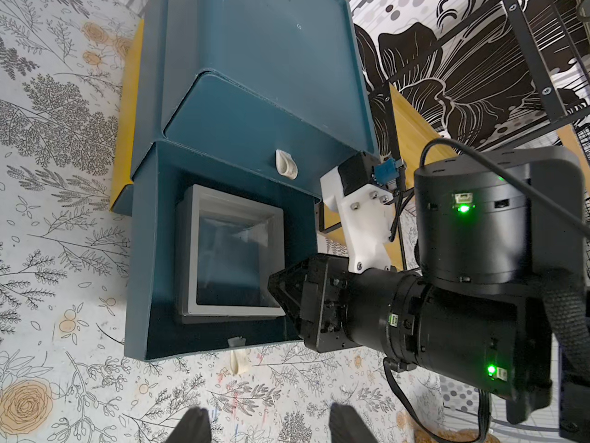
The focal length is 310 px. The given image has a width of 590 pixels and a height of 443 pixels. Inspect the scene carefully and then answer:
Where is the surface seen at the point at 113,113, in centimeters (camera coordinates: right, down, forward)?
(-22.3, -12.3, 36.8)

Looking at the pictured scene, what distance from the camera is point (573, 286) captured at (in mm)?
149

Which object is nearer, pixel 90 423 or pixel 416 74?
pixel 90 423

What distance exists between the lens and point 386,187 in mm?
261

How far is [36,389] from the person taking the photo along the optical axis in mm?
236

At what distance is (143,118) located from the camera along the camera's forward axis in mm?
264

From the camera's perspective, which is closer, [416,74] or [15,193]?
[15,193]

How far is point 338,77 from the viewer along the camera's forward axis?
1.020 feet

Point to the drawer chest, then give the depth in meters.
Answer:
[249, 61], 0.221 meters

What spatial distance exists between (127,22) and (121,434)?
1.575ft

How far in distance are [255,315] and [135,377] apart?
139 millimetres

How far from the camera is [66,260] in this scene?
283 millimetres

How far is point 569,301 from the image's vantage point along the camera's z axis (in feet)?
0.490

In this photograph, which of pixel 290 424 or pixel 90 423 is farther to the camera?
pixel 290 424

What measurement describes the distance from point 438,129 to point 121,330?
696mm

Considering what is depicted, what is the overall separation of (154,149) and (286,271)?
15.0 centimetres

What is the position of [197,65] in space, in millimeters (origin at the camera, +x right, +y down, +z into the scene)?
(-61, -91, 195)

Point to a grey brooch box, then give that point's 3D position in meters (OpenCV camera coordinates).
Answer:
(187, 252), at (-0.098, 0.027, 0.272)

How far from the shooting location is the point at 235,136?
0.803 feet
